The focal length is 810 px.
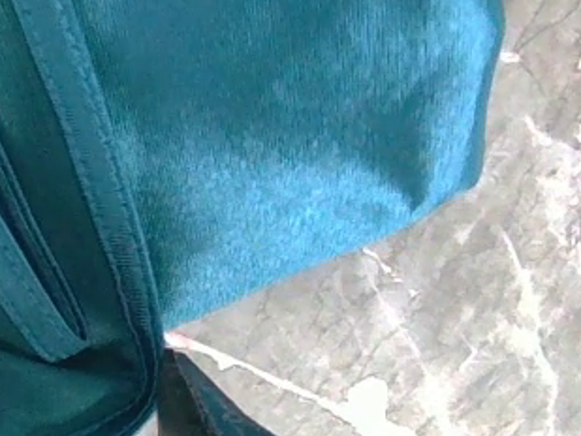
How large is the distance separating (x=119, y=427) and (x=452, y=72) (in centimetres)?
9.1

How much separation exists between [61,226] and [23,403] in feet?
0.118

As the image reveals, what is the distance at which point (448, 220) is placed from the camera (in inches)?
7.44

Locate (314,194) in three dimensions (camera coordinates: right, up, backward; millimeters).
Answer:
(4, 4, -161)

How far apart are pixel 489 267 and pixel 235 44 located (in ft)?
0.291

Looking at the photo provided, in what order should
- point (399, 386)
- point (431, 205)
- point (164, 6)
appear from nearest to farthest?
point (164, 6) → point (431, 205) → point (399, 386)

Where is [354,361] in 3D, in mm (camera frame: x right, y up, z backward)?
(14, -34, -199)

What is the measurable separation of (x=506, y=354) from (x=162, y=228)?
0.344 ft

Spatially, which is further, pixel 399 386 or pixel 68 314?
pixel 399 386

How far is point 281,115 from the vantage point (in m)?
0.150

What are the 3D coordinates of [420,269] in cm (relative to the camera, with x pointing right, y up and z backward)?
(2.8, -1.2, -19.3)

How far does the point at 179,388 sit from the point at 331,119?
0.060 metres

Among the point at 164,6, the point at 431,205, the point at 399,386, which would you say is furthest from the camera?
the point at 399,386

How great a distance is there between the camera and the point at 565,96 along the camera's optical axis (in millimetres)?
185

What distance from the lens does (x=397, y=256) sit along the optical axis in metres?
0.188

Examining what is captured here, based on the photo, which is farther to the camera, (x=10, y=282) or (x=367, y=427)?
(x=367, y=427)

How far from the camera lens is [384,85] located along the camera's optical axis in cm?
15.3

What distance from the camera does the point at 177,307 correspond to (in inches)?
6.43

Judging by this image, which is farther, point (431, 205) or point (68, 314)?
point (431, 205)

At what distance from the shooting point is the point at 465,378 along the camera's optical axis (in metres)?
0.216

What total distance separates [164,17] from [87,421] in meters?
0.079

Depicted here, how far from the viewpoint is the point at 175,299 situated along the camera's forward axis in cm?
16.2

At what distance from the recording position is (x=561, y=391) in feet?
0.762
